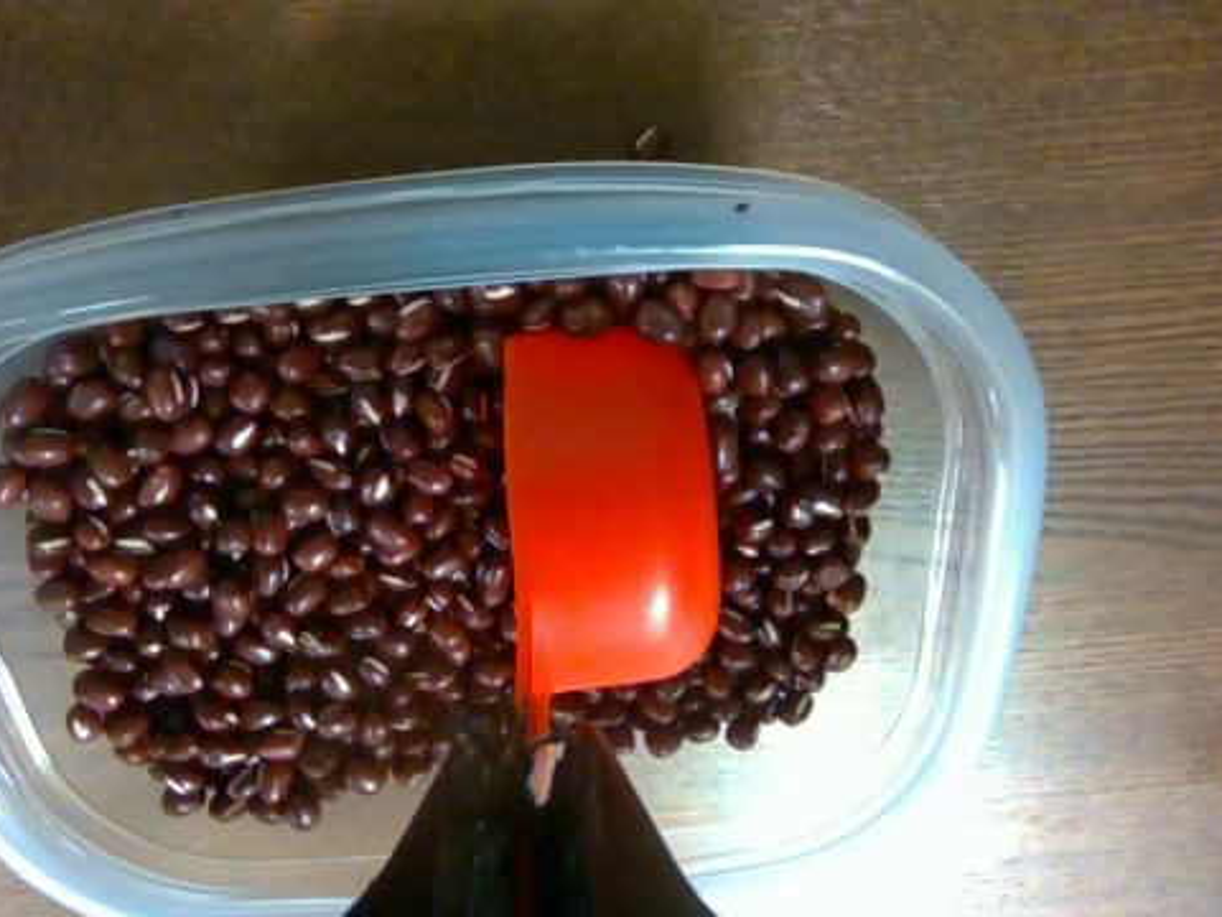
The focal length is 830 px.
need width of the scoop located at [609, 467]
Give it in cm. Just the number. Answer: 3.0
